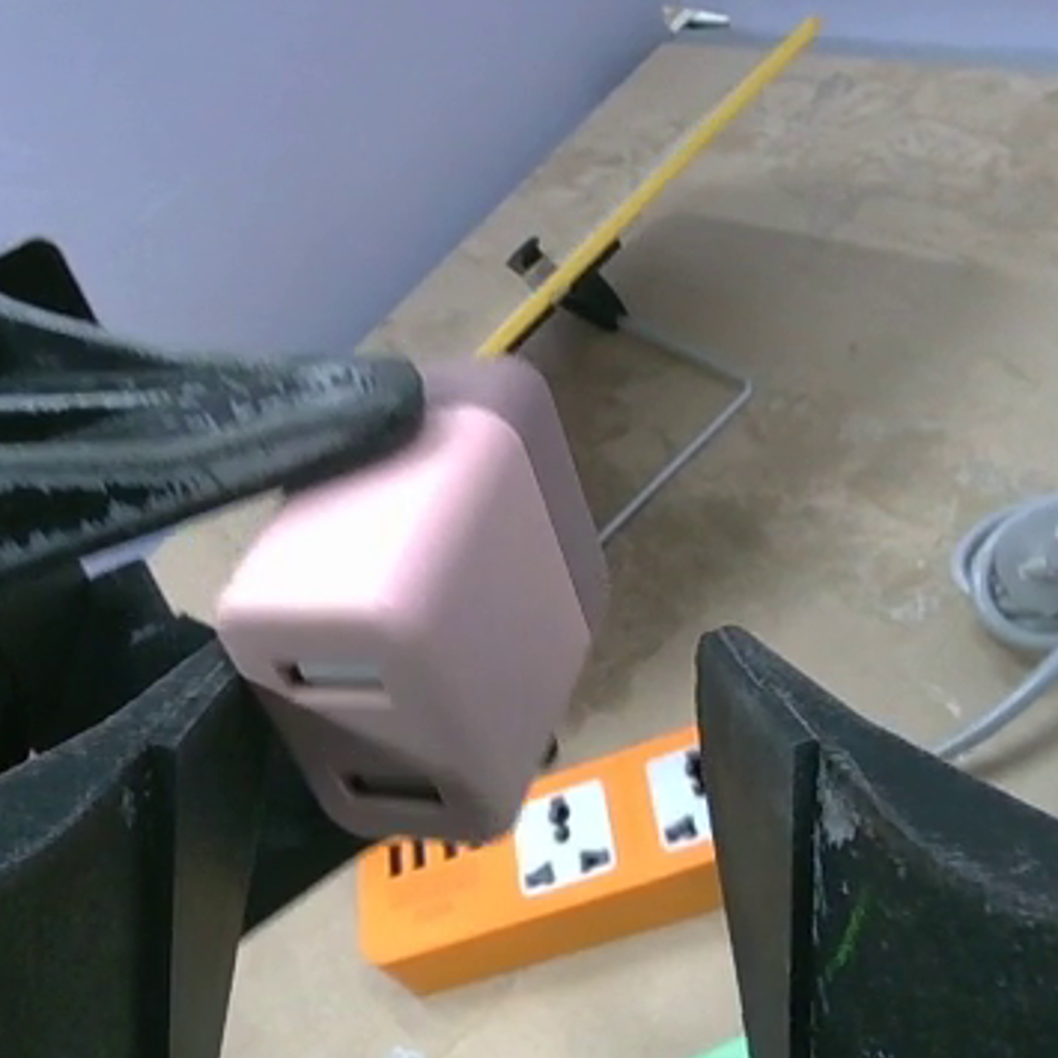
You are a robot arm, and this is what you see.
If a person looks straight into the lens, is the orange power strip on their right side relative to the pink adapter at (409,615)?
no
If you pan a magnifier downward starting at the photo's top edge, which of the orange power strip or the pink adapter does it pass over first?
the pink adapter
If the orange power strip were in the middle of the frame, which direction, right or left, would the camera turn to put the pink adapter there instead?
left
